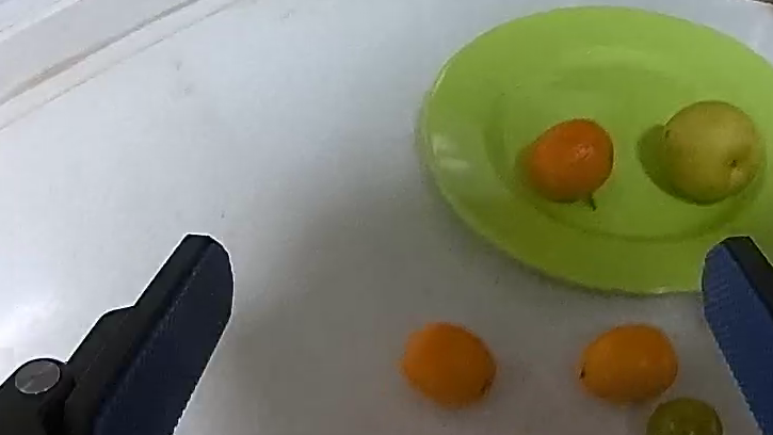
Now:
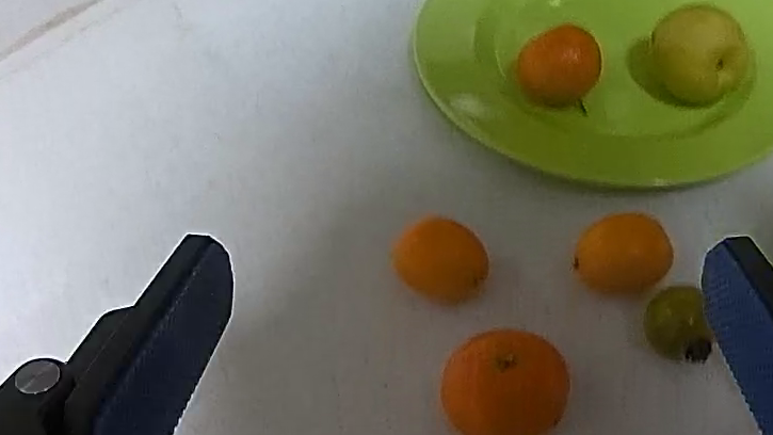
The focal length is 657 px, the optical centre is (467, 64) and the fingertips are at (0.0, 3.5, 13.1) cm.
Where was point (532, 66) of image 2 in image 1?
[544, 163]
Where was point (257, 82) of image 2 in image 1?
[259, 148]
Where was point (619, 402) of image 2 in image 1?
out of view
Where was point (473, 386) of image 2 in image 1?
out of view
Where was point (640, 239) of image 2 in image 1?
[646, 351]
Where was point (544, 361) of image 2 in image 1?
out of view
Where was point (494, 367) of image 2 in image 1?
out of view
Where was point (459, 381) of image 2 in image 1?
out of view
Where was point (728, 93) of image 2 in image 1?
[739, 191]
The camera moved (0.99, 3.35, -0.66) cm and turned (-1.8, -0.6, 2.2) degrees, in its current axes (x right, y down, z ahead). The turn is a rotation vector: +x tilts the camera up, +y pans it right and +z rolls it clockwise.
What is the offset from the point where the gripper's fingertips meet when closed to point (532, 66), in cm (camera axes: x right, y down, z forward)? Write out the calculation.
In image 1: (544, 163)
Lens distortion: small
Corrected for the turn = (544, 163) rotated by (1.8, 0.6, -2.2) degrees = (554, 139)
Parallax in y = 139 - 66 = 73 px
Pixels from centre = 139 - 64 = 75 px
Depth = (focal length * move down - pixels from centre * move ahead) / parallax = (657 * 3.35 - 75 * (-0.66)) / 73 = (2200.95 - (-49.5)) / 73 = 2250.45 / 73 = 30.8 cm
Right of the camera = (x - centre x) * depth / focal length = (532 - 467) * 30.8 / 657 = 3.0 cm
Down from the camera = (y - centre y) * depth / focal length = (66 - 64) * 30.8 / 657 = 0.1 cm
From the fingertips = (right, down, depth) - fingertips = (3.0, 0.1, 30.8) - (0.0, 3.5, 13.1) = (3.0, -3.4, 17.7) cm
Is that point where the fingertips would close? no
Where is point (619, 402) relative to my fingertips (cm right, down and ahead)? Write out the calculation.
In image 1: out of view, so can't triangulate
Depth: about 20.9 cm
Right of the camera: about 5.5 cm
Down from the camera: about 12.1 cm
From the fingertips = (right, down, depth) - fingertips = (5.5, 12.1, 20.9) - (0.0, 3.5, 13.1) = (5.5, 8.6, 7.8) cm
Is that point where the fingertips would close? no
